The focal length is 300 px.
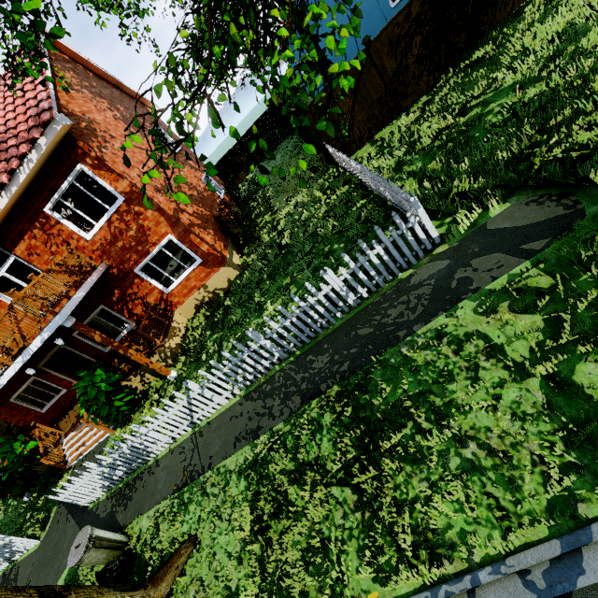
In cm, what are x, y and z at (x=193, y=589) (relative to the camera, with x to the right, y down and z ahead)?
(-173, 477, 492)

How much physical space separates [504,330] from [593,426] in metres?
1.38

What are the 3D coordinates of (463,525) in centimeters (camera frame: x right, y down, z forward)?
(178, 244, 322)

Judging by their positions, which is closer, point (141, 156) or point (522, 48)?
point (522, 48)

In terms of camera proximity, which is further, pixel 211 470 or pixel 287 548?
pixel 211 470

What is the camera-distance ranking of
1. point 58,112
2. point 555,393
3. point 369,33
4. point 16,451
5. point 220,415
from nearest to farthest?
point 555,393, point 220,415, point 58,112, point 16,451, point 369,33

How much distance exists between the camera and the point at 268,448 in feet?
18.3

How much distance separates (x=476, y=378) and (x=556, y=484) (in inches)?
50.0

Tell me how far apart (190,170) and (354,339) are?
43.6ft

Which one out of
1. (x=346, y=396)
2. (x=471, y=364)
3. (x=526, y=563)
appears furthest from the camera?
(x=346, y=396)

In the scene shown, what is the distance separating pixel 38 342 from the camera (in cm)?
830

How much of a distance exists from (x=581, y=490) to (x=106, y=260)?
1238 cm

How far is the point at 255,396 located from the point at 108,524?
529 centimetres

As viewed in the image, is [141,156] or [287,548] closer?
[287,548]

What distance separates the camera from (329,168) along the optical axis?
1222 cm

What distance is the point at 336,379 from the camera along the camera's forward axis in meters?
5.44

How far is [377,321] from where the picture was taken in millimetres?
5633

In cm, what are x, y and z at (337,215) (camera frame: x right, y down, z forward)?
(116, -251, 897)

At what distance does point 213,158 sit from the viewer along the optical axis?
75625 mm

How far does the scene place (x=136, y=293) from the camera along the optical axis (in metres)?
11.2

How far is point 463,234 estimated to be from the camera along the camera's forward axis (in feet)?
18.2

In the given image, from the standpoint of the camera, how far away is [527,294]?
415cm

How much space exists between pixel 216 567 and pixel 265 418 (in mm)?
2395
